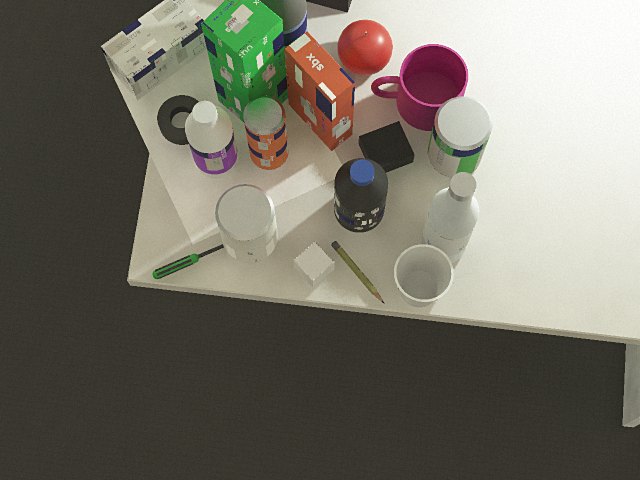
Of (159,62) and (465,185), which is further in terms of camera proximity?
(159,62)

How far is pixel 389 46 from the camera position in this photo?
1540mm

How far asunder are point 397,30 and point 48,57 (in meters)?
0.96

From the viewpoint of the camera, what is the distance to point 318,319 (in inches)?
84.12

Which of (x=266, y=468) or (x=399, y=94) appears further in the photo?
(x=266, y=468)

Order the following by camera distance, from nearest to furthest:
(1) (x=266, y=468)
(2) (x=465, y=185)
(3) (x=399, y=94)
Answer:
(2) (x=465, y=185) → (3) (x=399, y=94) → (1) (x=266, y=468)

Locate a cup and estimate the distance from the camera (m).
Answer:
(423, 274), 1.498 m

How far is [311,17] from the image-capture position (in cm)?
161.3

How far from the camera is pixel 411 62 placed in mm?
1533

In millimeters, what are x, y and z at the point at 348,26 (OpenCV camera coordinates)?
(39, -290, 1545)

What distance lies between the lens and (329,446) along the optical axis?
81.42 inches

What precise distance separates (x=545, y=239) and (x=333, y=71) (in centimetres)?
37.0

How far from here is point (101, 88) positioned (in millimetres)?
2277

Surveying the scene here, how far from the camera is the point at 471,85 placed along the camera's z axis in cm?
158.1

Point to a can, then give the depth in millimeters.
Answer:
(266, 132), 1420 millimeters

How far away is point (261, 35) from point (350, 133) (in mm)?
246

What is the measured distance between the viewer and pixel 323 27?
63.31 inches

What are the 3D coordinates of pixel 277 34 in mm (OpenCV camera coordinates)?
(-52, -249, 1380)

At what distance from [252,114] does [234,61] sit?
3.07 inches
